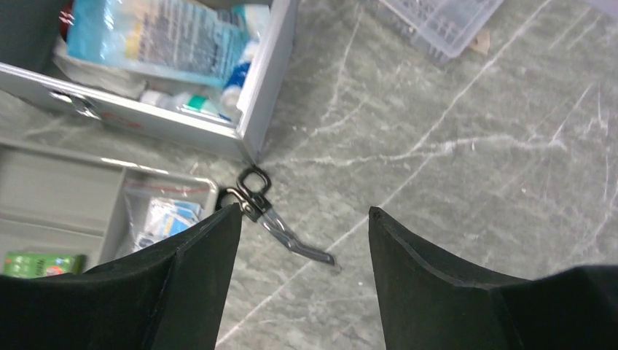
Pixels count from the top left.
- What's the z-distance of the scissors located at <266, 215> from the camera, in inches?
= 13.0
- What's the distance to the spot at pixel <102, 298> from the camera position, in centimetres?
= 5.3
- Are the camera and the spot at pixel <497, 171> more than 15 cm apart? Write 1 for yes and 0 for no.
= 1
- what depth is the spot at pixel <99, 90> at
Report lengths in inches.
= 11.9
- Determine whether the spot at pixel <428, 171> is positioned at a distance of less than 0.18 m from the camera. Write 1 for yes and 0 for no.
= 0
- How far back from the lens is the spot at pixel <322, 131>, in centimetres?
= 35.0
